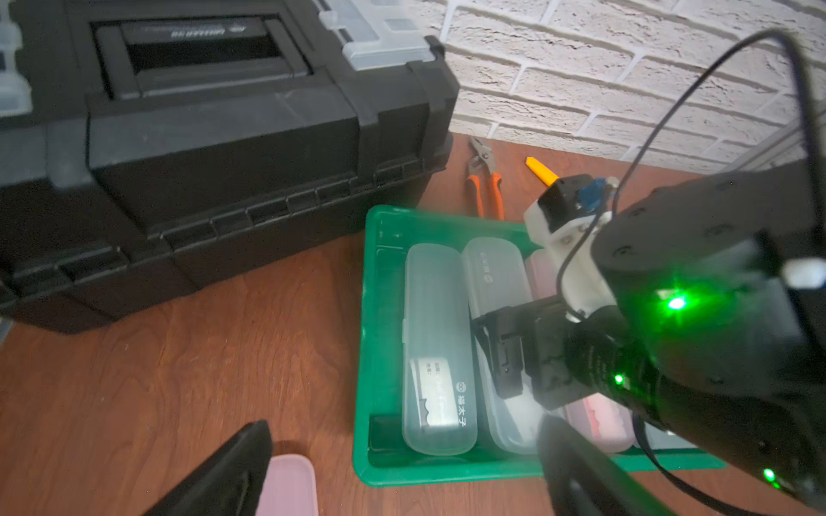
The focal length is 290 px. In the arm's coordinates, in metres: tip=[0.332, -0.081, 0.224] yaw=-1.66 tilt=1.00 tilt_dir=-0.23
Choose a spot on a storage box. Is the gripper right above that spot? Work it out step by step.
Storage box: at (385, 463)
Going straight down, the gripper lands at: (364, 436)
Error right in the picture ≈ 0.021 m
Error up in the picture ≈ -0.018 m
Picture right, in the arm's axes = (cos(yaw), sin(yaw)) = (cos(-1.66), sin(-1.66)) = (-0.089, -0.996)
Picture up, in the arm's axes = (-sin(yaw), cos(yaw)) = (0.996, -0.089)
Move = error right × picture right + error up × picture up = 0.021 × (-0.089, -0.996) + (-0.018) × (0.996, -0.089) = (-0.020, -0.019) m
New position = tip + move = (0.332, -0.081) + (-0.020, -0.019) = (0.312, -0.100) m
Distance to move = √((-0.020)² + (-0.019)²) = 0.028 m
Lined up (within 0.02 m)? 0.028 ≥ 0.02, so no
